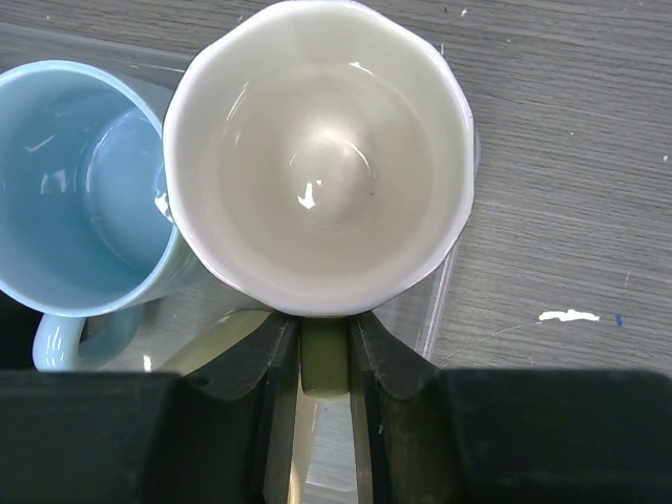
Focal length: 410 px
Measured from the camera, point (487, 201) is 21 centimeters away.
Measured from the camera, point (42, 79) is 14 centimeters away.
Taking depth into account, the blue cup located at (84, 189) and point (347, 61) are 16 centimeters apart.
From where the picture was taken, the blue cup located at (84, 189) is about 22 centimeters away.
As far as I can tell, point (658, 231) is 21 centimeters from the camera.
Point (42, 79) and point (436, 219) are 14 centimeters apart.
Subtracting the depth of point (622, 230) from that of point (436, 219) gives -8 centimeters.
